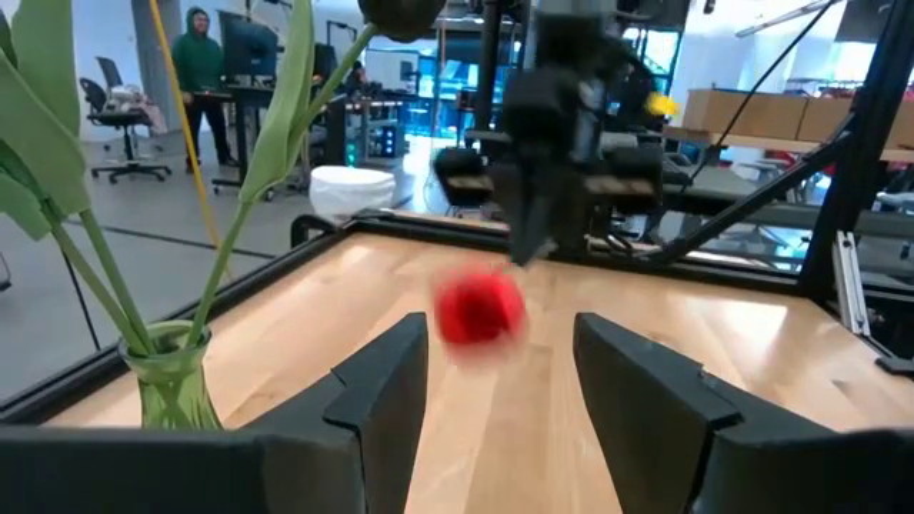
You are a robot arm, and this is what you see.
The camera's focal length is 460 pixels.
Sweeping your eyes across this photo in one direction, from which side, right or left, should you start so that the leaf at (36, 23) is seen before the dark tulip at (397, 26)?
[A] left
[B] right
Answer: [A]
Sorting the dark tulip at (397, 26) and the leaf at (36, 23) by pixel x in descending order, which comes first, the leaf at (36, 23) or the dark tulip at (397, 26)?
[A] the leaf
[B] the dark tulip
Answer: [B]
